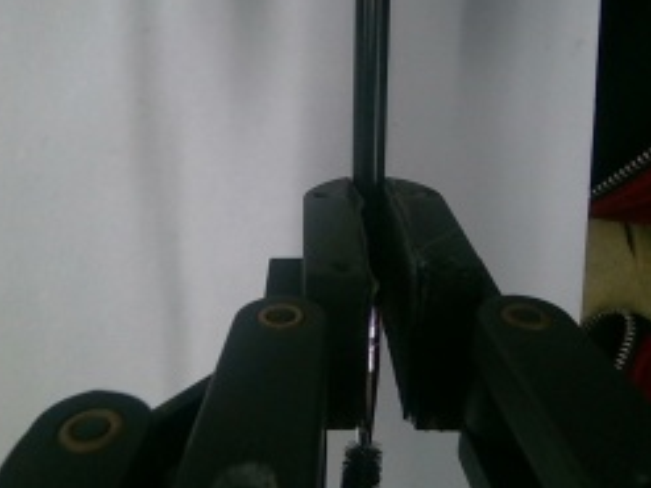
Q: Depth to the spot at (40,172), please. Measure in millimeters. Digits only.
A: 164
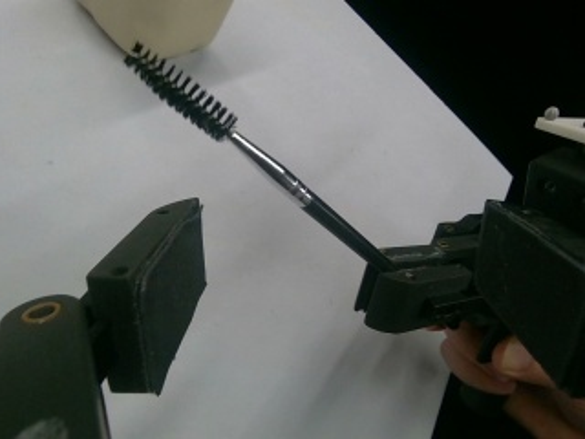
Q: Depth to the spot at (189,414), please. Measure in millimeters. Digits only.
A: 179
